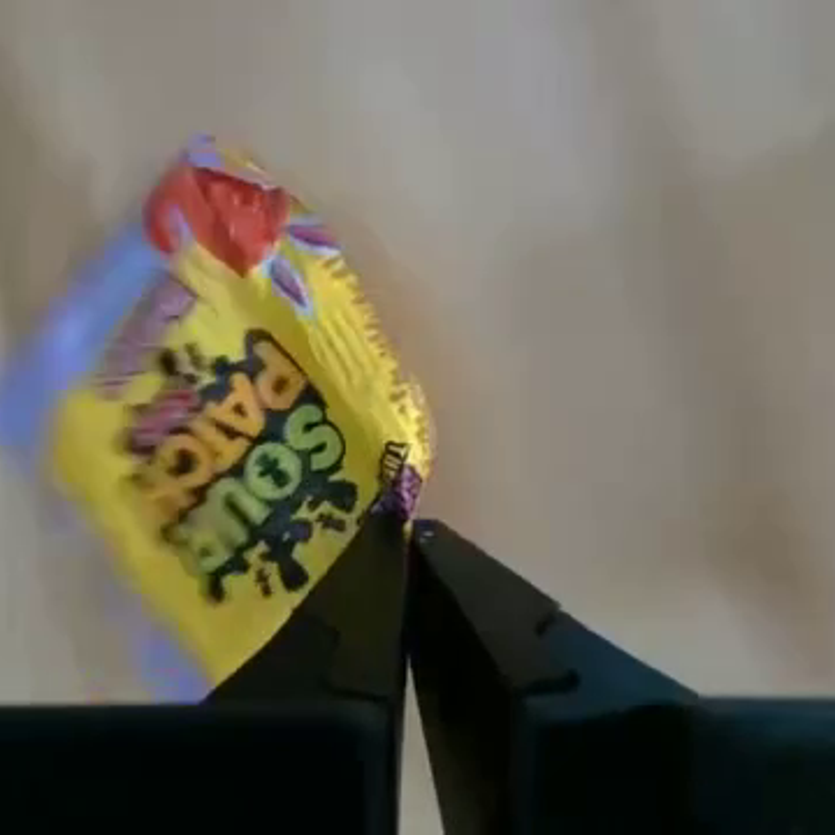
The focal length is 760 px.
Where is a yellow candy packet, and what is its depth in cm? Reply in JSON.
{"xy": [205, 402], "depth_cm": 12.4}
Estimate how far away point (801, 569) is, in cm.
11.1
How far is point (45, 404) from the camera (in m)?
0.139
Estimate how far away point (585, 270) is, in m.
0.113
